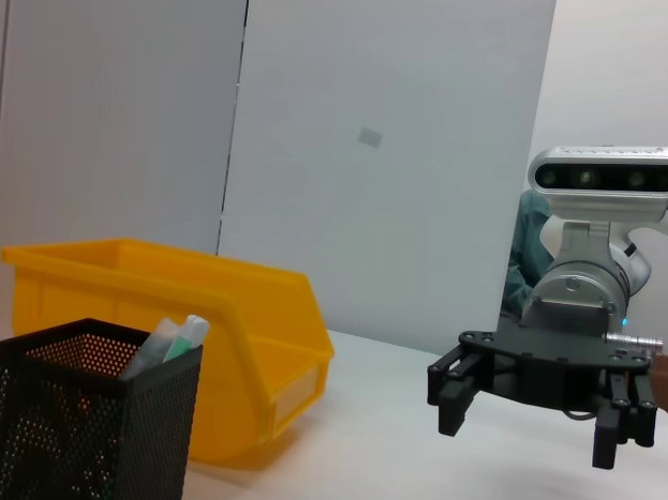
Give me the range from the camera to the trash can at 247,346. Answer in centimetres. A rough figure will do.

About 42 centimetres

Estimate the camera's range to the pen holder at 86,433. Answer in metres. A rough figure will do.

About 0.28 metres

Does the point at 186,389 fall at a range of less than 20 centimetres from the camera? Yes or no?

No

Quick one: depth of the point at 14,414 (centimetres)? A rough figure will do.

About 29 centimetres

